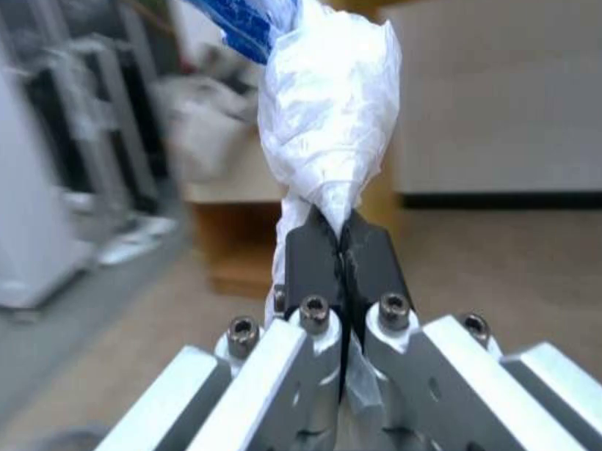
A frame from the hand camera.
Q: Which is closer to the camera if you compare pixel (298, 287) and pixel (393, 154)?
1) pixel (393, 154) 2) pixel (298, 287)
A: 2
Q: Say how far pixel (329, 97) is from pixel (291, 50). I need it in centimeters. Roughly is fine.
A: 2 cm.
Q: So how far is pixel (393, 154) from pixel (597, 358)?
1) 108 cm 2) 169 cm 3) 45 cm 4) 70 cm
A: 4
